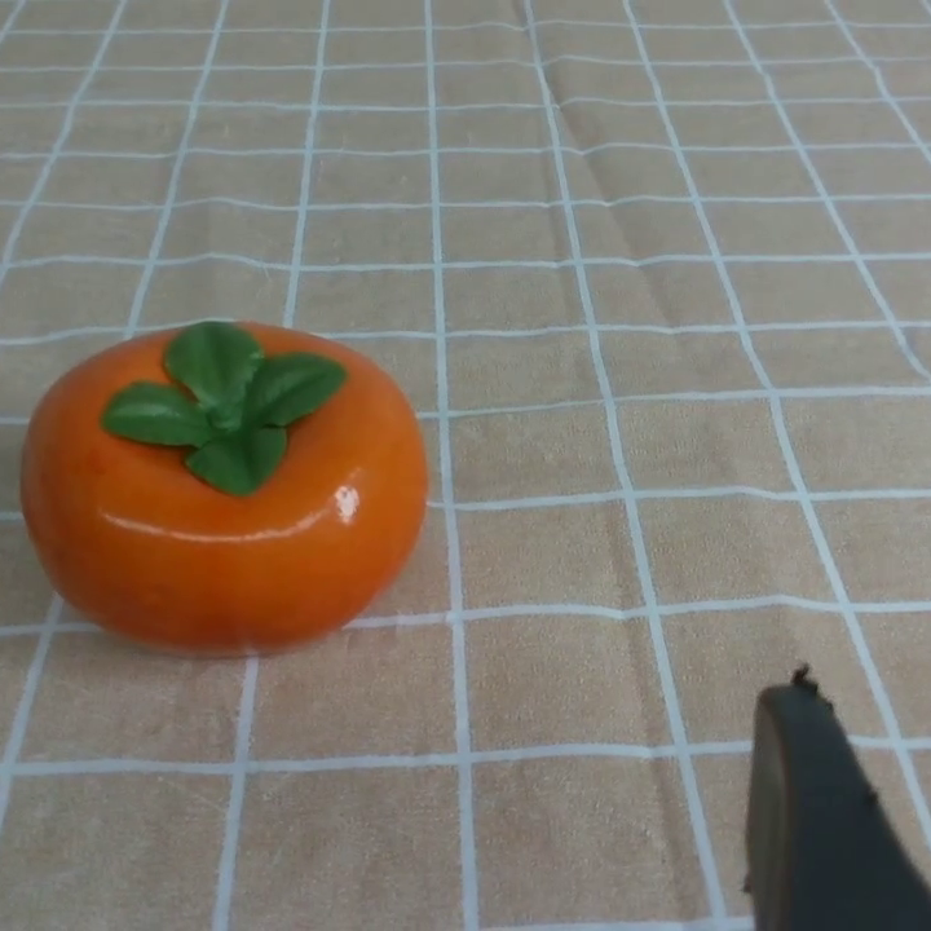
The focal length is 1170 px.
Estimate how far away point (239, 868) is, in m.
0.233
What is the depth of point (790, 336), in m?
0.366
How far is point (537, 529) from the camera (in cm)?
30.3
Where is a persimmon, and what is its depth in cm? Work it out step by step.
Position in the image: (226, 470)
Edges: (21, 488), (427, 488)
Size in pixels = 427 − 21 = 406 px
Real size ≈ 8.6 cm
Distance = focal length × real size ÷ size in pixels = 1170 × 8.6 ÷ 406 = 24.8 cm
